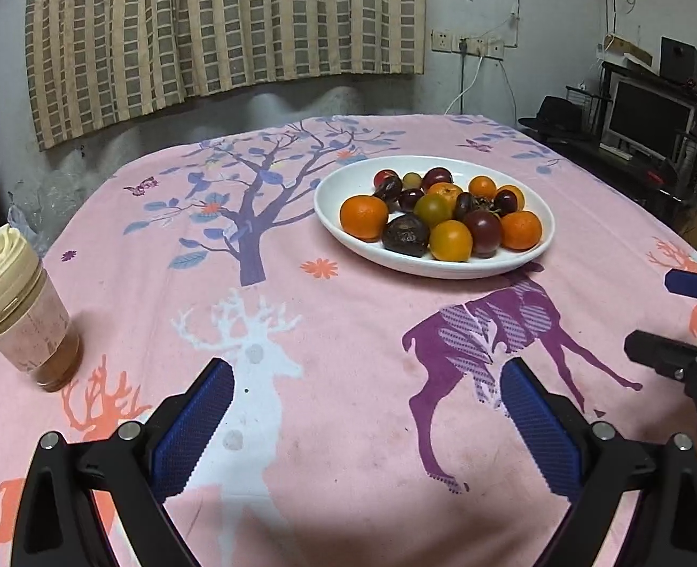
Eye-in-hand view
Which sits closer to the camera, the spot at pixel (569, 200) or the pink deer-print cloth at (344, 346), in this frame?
The pink deer-print cloth at (344, 346) is in front.
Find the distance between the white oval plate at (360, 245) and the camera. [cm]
The camera is 25.5 centimetres from the white oval plate at (360, 245).
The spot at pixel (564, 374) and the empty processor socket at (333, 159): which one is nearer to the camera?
I can't see the empty processor socket here.
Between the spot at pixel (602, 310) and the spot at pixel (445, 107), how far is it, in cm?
The distance is about 116.3 centimetres.
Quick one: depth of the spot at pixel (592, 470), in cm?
Somewhere near 5.0 centimetres.
